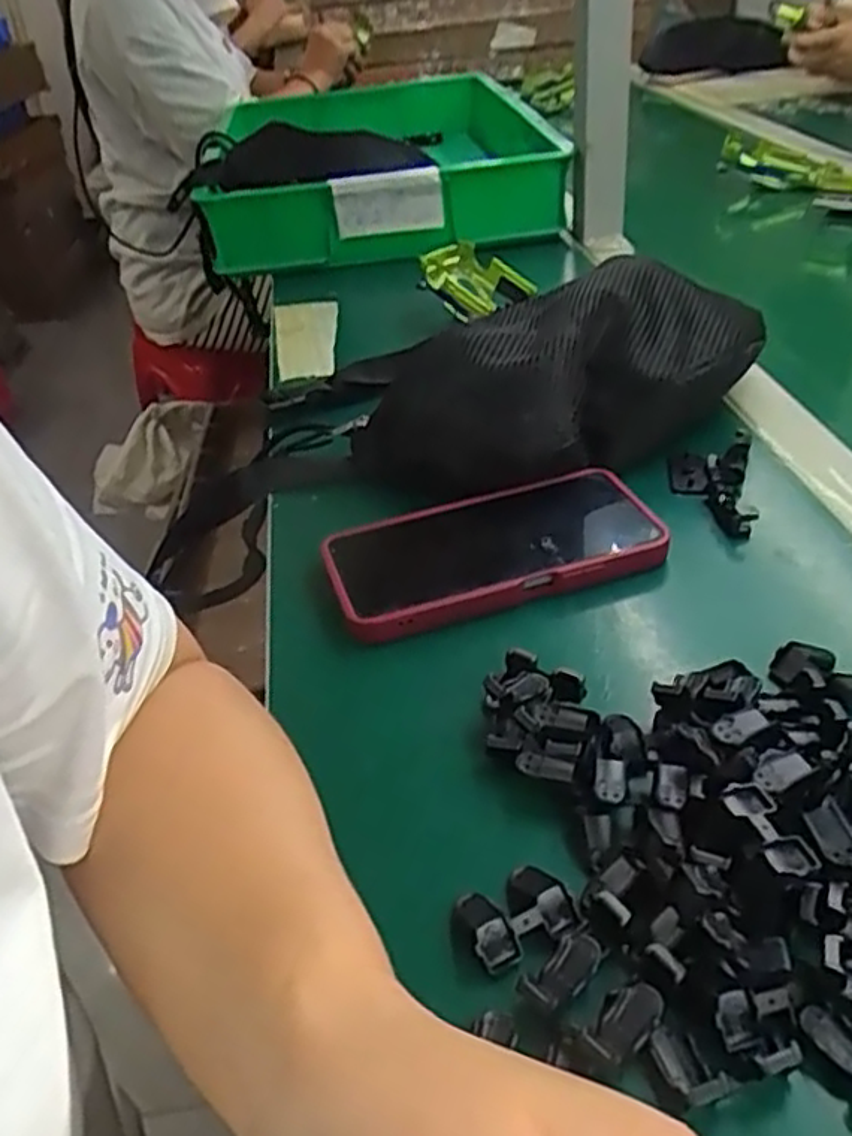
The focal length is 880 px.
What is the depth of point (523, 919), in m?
0.29
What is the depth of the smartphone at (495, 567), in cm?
45.5
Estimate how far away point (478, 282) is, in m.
0.69
